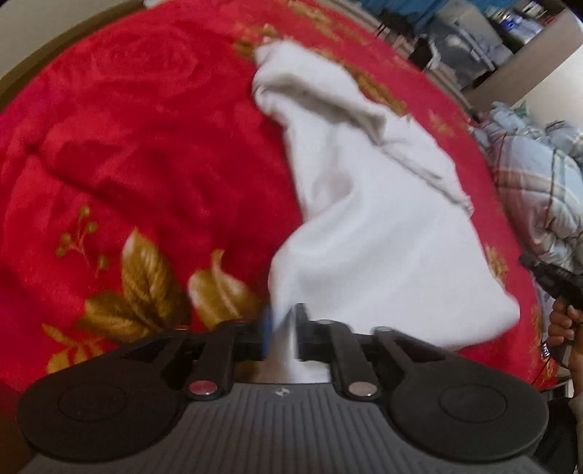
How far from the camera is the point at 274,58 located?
335 mm

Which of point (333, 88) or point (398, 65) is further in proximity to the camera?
point (398, 65)

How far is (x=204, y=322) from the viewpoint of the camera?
0.18m

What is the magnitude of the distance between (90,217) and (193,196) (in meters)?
0.09

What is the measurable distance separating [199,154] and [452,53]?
2.41 m

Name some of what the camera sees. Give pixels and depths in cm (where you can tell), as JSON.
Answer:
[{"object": "blue-grey plaid quilt", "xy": [539, 175]}, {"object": "white soft cotton garment", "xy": [364, 218], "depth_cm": 26.0}]

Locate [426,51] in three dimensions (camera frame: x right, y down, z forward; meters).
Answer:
(1.095, -1.488, 1.502)

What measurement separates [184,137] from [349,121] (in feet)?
0.80

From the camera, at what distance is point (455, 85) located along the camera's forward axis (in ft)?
5.67

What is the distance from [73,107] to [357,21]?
2.09 meters

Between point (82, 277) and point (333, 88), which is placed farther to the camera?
point (333, 88)

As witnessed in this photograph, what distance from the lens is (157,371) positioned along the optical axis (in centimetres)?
6.3

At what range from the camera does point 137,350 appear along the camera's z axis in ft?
0.24

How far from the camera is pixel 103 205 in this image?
0.553 feet

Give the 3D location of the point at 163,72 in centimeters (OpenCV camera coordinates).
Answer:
(-14.4, -20.3, 25.0)

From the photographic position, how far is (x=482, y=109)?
163.5cm

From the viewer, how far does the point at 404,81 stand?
0.84 meters

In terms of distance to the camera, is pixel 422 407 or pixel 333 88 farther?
pixel 333 88
